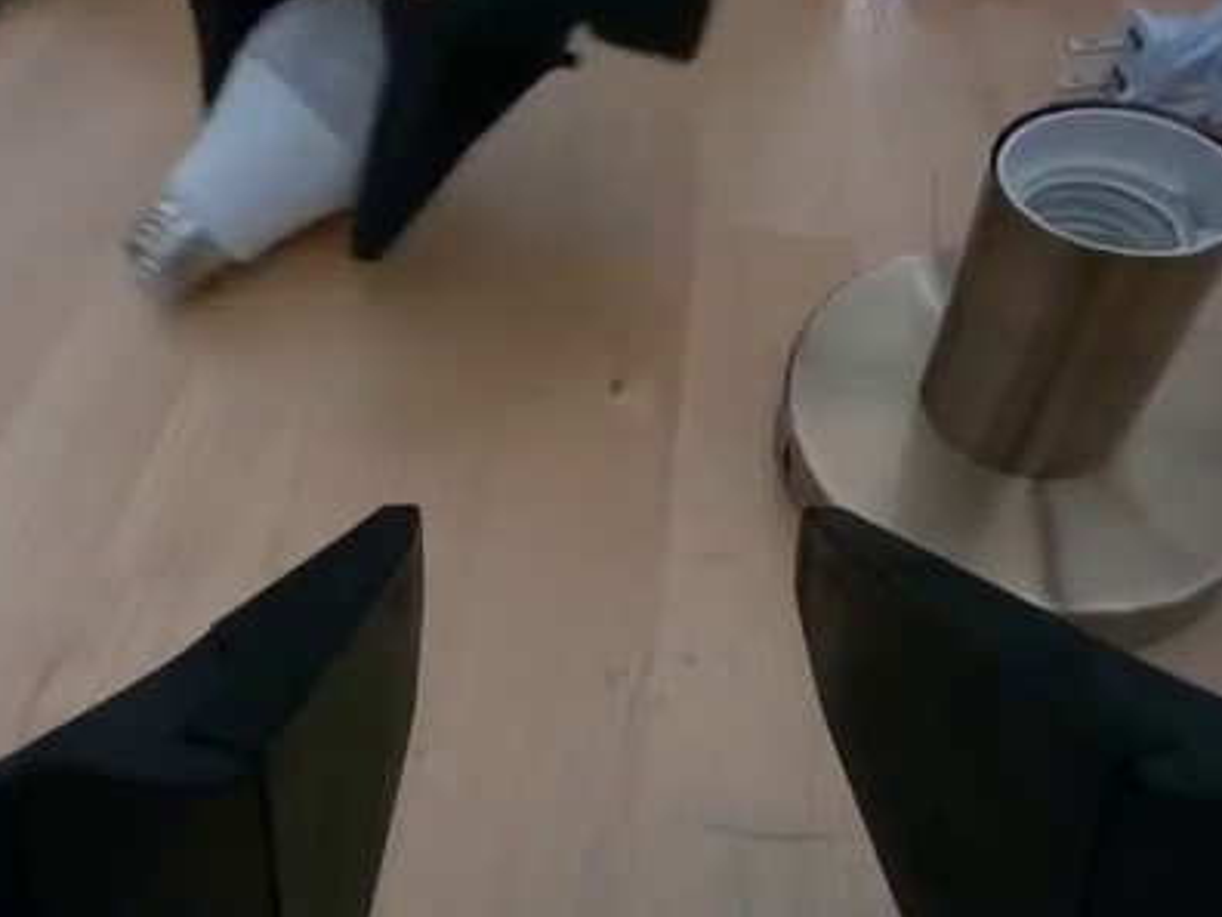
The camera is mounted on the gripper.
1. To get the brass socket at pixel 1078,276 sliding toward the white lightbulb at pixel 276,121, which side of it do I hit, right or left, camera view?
right
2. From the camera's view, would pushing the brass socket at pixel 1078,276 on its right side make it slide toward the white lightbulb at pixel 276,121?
yes
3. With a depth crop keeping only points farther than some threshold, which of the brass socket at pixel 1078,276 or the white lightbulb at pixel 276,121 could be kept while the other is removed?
the white lightbulb
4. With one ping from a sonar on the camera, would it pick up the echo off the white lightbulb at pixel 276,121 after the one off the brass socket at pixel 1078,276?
yes
